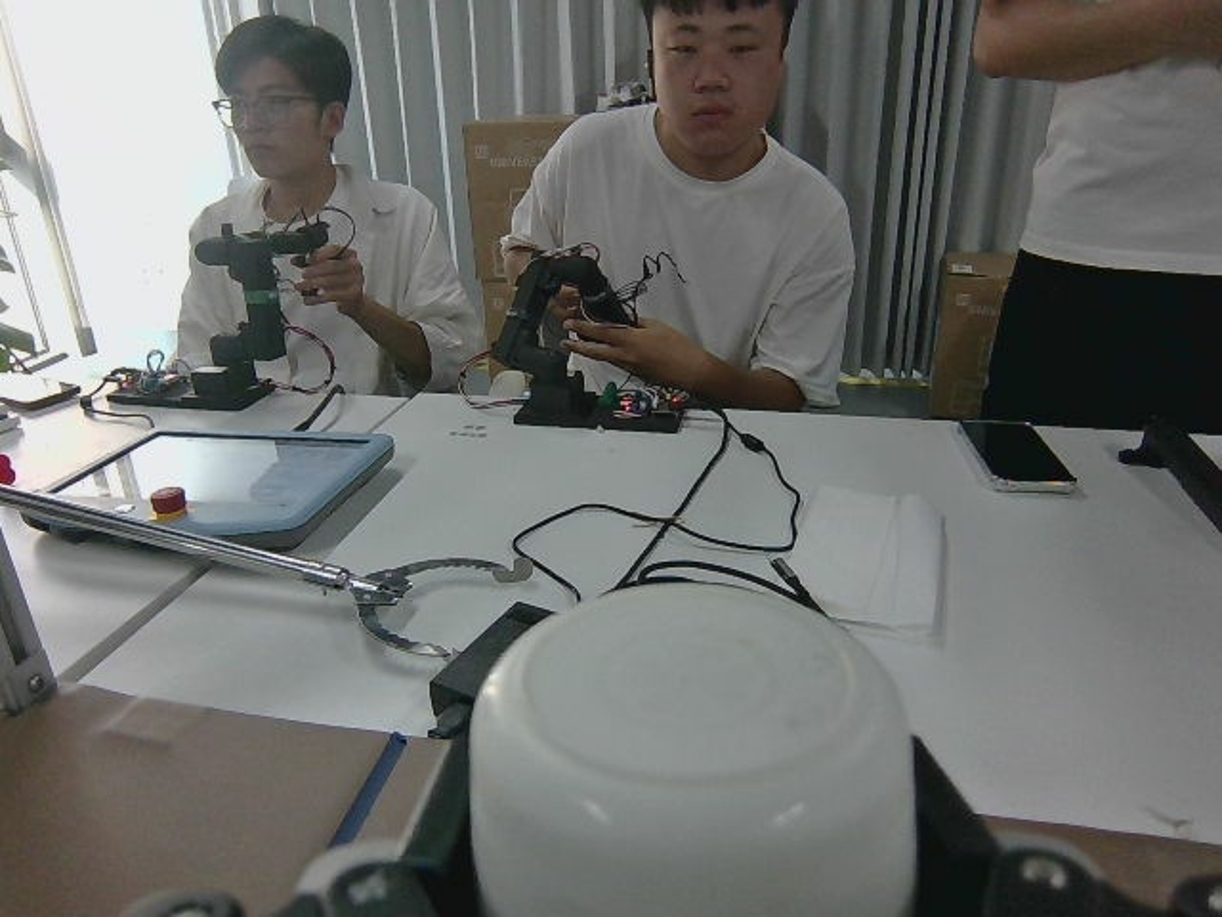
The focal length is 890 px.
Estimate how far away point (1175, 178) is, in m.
1.010
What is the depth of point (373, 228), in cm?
147.7
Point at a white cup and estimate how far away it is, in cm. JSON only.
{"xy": [694, 749], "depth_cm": 10.6}
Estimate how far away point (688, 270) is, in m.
1.333
